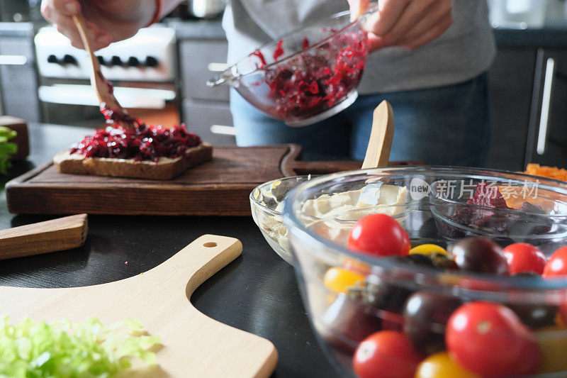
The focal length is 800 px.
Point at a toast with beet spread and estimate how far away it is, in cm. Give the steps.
Pixel: (135, 152)
Endpoints: (53, 158), (212, 148)
Apparent size = √((212 − 53)² + (158 − 148)²) = 159 px
Real size ≈ 14.9 cm
Depth = focal length × real size / apparent size = 800 × 14.9 / 159 = 75.0 cm
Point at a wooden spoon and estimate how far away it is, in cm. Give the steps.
Pixel: (100, 79)
Endpoints: (73, 16), (125, 127)
Apparent size = √((125 − 73)² + (127 − 16)²) = 123 px
Real size ≈ 11.9 cm
Depth = focal length × real size / apparent size = 800 × 11.9 / 123 = 77.4 cm
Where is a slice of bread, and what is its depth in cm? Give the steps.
Pixel: (132, 165)
Endpoints: (56, 167), (212, 157)
Apparent size = √((212 − 56)² + (167 − 157)²) = 156 px
Real size ≈ 14.4 cm
Depth = focal length × real size / apparent size = 800 × 14.4 / 156 = 73.8 cm
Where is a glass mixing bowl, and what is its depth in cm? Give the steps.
Pixel: (303, 71)
Endpoints: (211, 86), (367, 47)
Apparent size = √((367 − 211)² + (86 − 47)²) = 161 px
Real size ≈ 14.0 cm
Depth = focal length × real size / apparent size = 800 × 14.0 / 161 = 69.6 cm
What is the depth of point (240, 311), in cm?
52.8
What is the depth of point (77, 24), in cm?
76.7
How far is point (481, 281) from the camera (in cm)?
39.5
